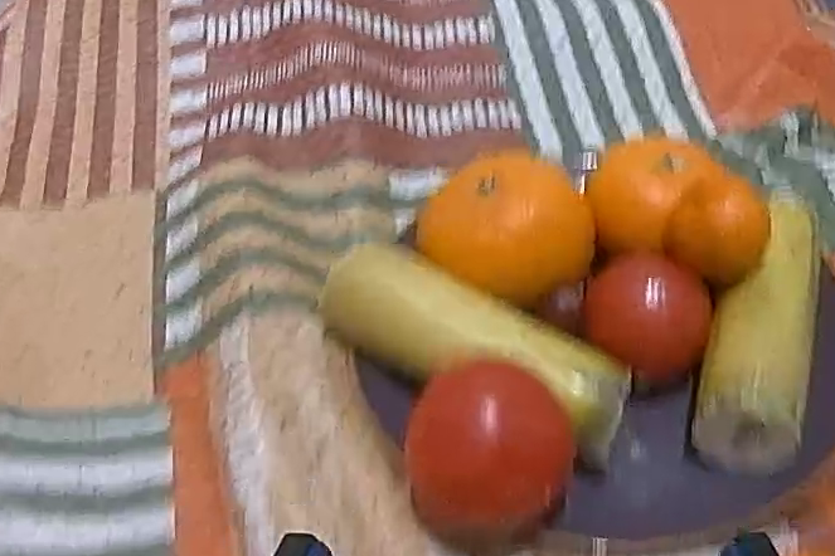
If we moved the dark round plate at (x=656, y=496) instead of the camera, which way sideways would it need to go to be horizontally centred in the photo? left
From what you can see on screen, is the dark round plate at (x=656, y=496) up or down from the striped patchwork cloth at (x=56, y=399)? down
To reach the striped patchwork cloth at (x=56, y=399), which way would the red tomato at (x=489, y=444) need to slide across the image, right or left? left
